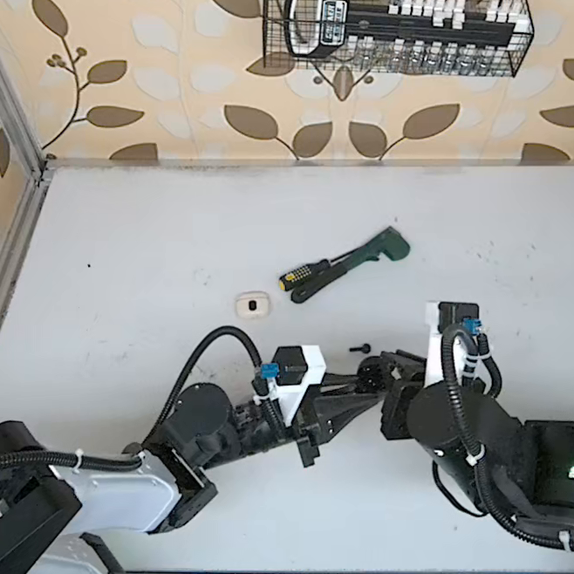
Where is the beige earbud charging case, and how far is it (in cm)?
(248, 305), 100.3 cm
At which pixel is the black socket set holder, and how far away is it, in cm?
(321, 18), 84.9 cm
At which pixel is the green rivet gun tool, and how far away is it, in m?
(304, 281), 1.038 m
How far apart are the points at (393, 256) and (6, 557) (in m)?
0.76
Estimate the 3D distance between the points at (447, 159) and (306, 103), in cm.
30.4
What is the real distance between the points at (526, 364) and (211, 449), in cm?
54.2
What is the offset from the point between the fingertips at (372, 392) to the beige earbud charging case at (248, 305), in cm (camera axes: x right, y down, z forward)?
-16.4, -6.5, 27.6
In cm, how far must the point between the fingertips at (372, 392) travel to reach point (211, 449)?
19.2
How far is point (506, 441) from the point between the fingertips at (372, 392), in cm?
23.4
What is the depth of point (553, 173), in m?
1.23
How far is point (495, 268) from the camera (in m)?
1.08
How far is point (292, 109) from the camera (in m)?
1.17
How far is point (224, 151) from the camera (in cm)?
124.5
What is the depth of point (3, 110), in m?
1.15
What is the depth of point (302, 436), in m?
0.67
